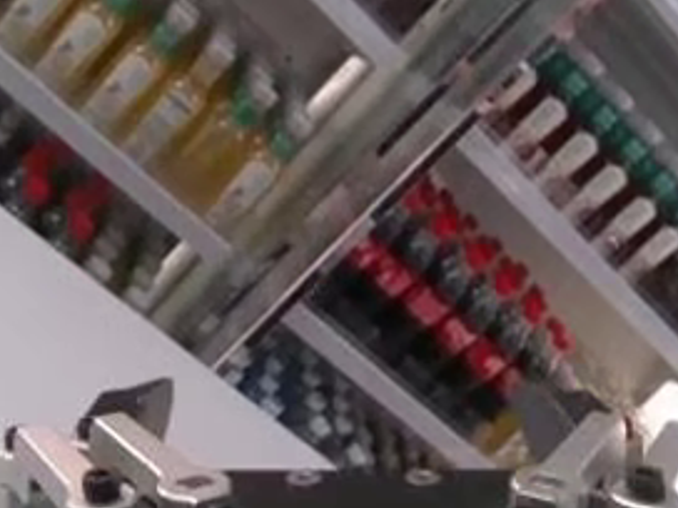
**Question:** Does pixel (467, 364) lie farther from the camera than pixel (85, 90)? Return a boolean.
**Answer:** true

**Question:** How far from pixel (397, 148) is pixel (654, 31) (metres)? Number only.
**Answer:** 0.56

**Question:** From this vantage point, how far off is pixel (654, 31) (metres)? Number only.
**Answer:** 1.29

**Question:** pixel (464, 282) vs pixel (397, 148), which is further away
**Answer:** pixel (464, 282)

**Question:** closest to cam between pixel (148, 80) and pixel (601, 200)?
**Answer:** pixel (148, 80)

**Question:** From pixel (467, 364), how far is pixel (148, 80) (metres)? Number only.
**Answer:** 0.64

